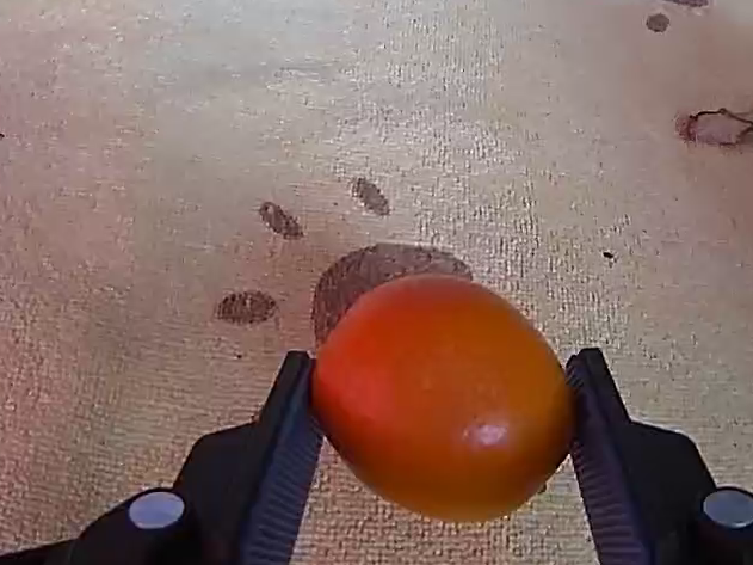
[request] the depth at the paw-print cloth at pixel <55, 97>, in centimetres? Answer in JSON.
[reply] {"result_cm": 17.9}
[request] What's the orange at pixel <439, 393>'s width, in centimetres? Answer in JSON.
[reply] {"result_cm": 3.9}
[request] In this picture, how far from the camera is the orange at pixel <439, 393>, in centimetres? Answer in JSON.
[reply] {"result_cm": 9.8}
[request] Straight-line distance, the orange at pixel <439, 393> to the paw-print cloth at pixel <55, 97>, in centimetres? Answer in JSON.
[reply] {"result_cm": 14.2}
